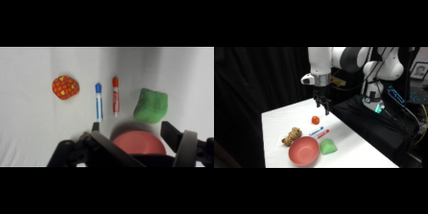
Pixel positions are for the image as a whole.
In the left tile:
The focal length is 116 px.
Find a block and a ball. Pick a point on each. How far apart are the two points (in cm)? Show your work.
Block: pixel (151, 105), depth ≈ 32.6 cm
Ball: pixel (65, 87), depth ≈ 31.9 cm
Offset in the image plane ≈ 24.5 cm
Depth offset = 32.6 - 31.9 = 0.7 cm
Distance = sqrt(offset in the image plane^2 + depth offset^2) = sqrt(24.5^2 + 0.7^2) = 24.5 cm
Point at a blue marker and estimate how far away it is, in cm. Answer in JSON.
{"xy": [98, 101], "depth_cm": 36.2}
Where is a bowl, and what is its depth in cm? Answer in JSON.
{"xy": [138, 143], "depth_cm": 39.8}
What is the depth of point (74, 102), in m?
0.381
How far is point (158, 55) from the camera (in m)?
0.333
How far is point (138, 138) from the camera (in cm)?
39.3
